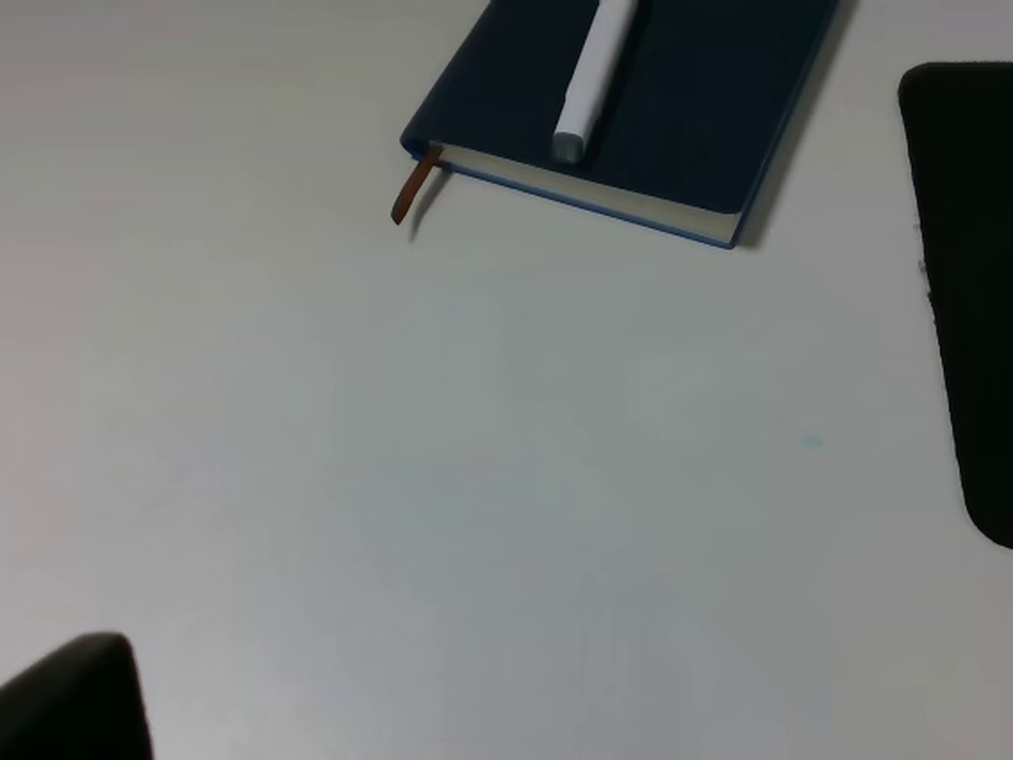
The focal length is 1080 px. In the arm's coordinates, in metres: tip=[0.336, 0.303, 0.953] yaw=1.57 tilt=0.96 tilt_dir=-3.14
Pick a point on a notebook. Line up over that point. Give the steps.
Notebook: pixel (710, 75)
Spot straight below the gripper: below the image
Gap right in the image ~ 0.069 m
Gap up in the image ~ 0.351 m
Image right, in the arm's axes = (cos(yaw), sin(yaw)) = (cos(1.57), sin(1.57)) = (0.001, 1.000)
Image up, in the arm's axes = (-sin(yaw), cos(yaw)) = (-1.000, 0.001)
Move = gap right * image right + gap up * image up = 0.069 * (0.001, 1.000) + 0.351 * (-1.000, 0.001) = (-0.351, 0.069) m
Goal = tip + move = (0.336, 0.303) + (-0.351, 0.069) = (-0.015, 0.372) m
Length of the move = sqrt((-0.351)**2 + 0.069**2) = 0.358 m
Lined up to begin with (within 0.02 m)? 0.358 >= 0.02, so no
